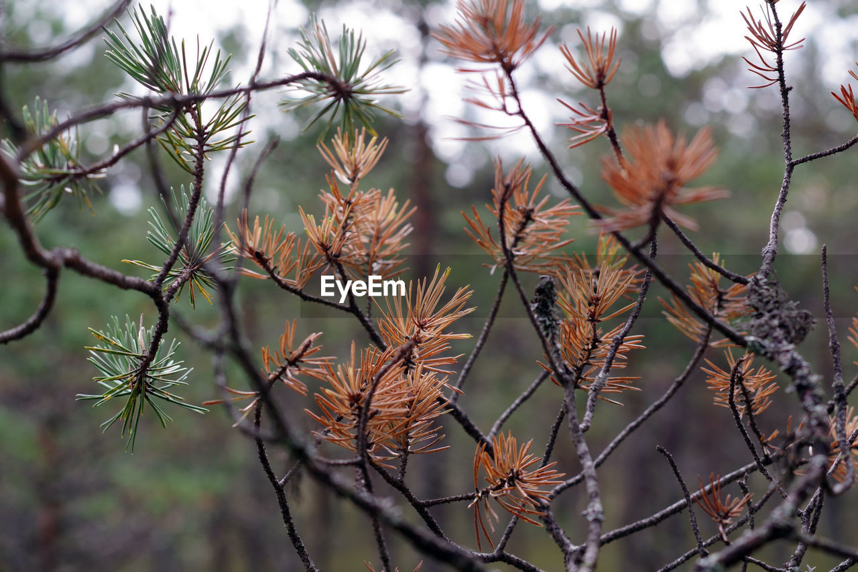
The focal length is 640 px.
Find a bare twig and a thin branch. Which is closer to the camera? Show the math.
Bare twig: pixel (687, 499), depth ~ 42.0 cm
Thin branch: pixel (165, 102), depth ~ 34.8 cm
Depths: 34.8 < 42.0
Closer to the camera: thin branch
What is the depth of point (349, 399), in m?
0.412
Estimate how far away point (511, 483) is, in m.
0.436
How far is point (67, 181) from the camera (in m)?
0.410
